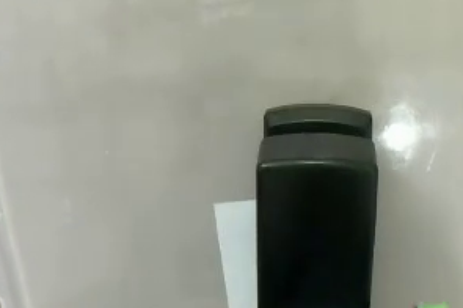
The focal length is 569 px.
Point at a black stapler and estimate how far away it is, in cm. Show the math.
Pixel: (316, 302)
Edges: (258, 299), (369, 299)
Size in pixels = 369 − 258 = 111 px
Actual size ≈ 2.8 cm
Distance from the camera = focal length × actual size / size in pixels = 569 × 2.8 / 111 = 14.4 cm
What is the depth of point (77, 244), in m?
0.19
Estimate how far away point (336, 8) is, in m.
0.17
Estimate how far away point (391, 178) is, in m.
0.18
